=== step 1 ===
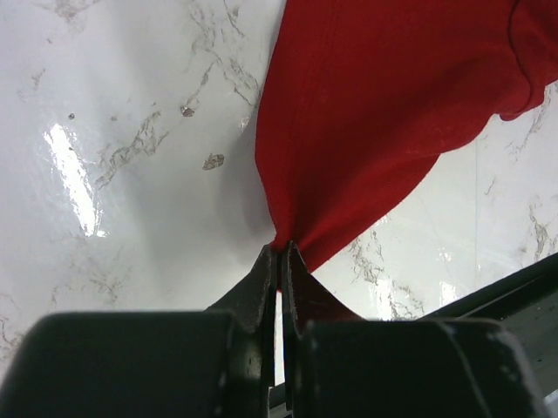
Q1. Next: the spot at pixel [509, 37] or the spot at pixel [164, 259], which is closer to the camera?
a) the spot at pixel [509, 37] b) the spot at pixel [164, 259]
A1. b) the spot at pixel [164, 259]

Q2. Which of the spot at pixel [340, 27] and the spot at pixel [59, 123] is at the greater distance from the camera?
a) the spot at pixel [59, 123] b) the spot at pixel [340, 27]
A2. b) the spot at pixel [340, 27]

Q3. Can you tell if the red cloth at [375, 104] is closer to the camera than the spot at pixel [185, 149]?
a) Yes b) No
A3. b) No

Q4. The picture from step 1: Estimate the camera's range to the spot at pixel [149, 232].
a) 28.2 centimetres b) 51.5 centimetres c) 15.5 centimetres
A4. c) 15.5 centimetres

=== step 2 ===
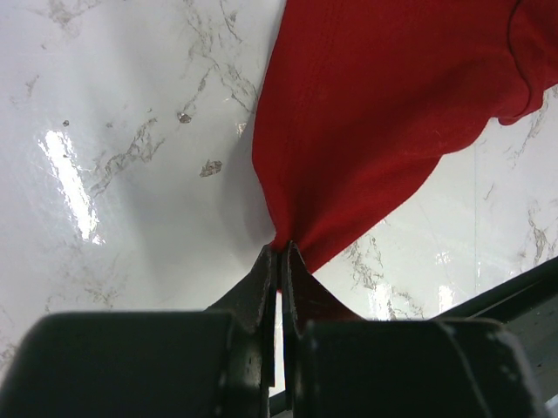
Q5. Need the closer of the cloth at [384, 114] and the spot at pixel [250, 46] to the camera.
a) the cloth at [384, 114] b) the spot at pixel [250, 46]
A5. b) the spot at pixel [250, 46]

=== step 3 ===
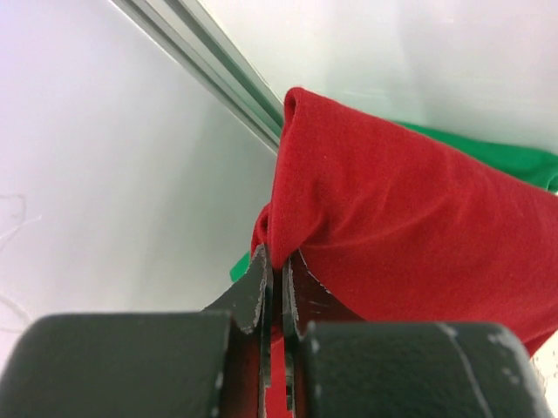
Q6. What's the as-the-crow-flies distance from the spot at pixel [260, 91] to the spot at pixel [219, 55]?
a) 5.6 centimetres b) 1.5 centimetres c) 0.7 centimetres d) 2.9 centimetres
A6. a) 5.6 centimetres

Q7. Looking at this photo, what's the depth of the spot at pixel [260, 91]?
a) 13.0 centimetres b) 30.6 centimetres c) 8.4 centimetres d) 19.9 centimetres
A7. b) 30.6 centimetres

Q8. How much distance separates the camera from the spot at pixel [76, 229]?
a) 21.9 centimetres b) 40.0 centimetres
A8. a) 21.9 centimetres

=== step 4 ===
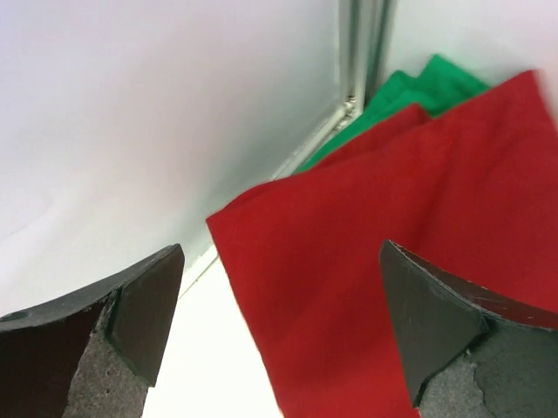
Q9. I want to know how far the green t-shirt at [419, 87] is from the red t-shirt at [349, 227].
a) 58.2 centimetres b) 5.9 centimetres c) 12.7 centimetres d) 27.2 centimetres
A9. c) 12.7 centimetres

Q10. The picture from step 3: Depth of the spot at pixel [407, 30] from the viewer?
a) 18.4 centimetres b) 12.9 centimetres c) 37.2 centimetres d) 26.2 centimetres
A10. a) 18.4 centimetres

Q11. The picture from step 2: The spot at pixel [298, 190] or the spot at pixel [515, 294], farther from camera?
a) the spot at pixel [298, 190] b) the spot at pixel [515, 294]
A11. b) the spot at pixel [515, 294]

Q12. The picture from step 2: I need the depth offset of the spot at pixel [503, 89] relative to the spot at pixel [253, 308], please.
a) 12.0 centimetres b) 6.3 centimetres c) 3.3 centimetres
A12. a) 12.0 centimetres

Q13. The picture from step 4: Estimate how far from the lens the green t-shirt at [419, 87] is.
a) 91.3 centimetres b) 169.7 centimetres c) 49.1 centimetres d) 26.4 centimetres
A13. d) 26.4 centimetres

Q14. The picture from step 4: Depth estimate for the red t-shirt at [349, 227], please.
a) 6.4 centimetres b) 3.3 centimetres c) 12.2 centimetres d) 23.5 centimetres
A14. d) 23.5 centimetres

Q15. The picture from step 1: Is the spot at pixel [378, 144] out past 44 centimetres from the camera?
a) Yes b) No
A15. b) No

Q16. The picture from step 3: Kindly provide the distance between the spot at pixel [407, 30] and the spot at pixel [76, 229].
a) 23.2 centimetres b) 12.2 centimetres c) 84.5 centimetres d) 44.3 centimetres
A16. a) 23.2 centimetres

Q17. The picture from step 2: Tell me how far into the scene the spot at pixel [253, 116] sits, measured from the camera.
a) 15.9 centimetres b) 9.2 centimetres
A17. a) 15.9 centimetres

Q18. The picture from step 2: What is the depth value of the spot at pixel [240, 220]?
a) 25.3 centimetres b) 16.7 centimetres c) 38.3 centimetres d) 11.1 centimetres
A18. b) 16.7 centimetres

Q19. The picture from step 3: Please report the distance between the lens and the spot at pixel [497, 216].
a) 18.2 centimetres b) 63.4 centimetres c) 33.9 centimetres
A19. a) 18.2 centimetres

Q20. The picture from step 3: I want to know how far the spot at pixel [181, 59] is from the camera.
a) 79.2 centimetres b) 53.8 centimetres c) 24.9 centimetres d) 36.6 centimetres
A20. c) 24.9 centimetres

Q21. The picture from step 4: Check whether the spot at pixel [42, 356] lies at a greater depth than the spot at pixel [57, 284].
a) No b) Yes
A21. a) No

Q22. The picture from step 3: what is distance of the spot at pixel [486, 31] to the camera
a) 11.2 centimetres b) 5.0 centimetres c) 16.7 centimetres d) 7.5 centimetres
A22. c) 16.7 centimetres

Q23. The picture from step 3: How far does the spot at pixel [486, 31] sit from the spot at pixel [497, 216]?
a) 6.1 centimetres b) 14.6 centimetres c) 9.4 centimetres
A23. c) 9.4 centimetres

